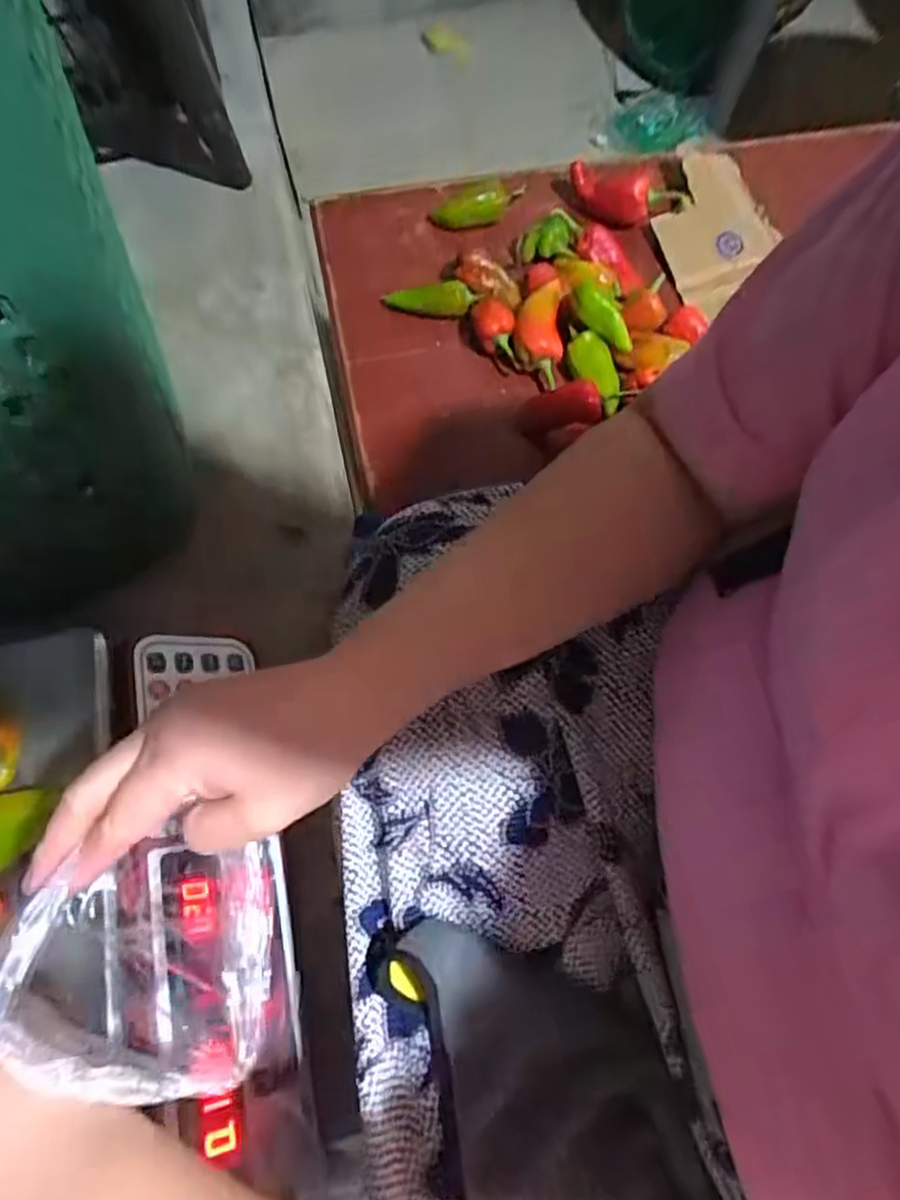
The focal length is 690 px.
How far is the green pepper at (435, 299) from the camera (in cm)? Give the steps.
Endpoints: (382, 298), (476, 298)
Physical size: about 9.1 cm
Size in the image = 476 - 382 = 94 px
Distance = focal length * physical size / size in the image = 690 * 9.1 / 94 = 66.8 cm
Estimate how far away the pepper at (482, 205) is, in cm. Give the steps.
Endpoints: (428, 216), (523, 194)
Physical size: about 9.6 cm
Size in the image = sqrt((523 - 428)^2 + (216 - 194)^2) = 98 px
Distance = focal length * physical size / size in the image = 690 * 9.6 / 98 = 67.6 cm
